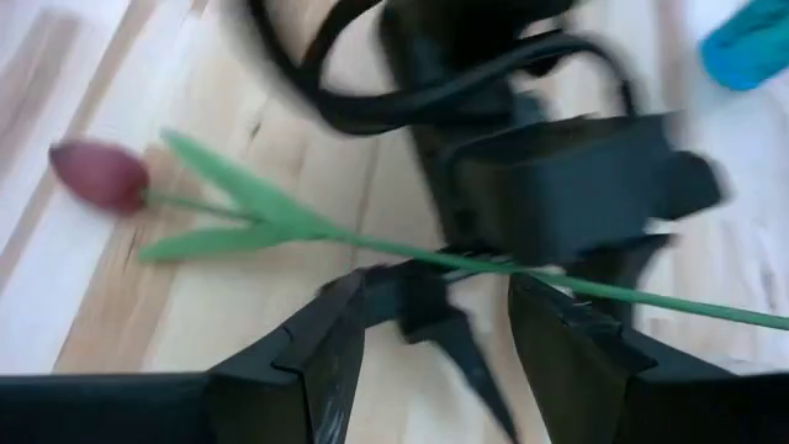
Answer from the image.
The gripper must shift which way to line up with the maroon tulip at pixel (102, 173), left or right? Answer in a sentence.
With the gripper as reference, the maroon tulip at pixel (102, 173) sits to the left.
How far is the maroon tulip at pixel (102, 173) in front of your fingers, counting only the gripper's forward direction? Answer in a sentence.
In the gripper's forward direction, the gap from the tips to the maroon tulip at pixel (102, 173) measures 10.8 centimetres.
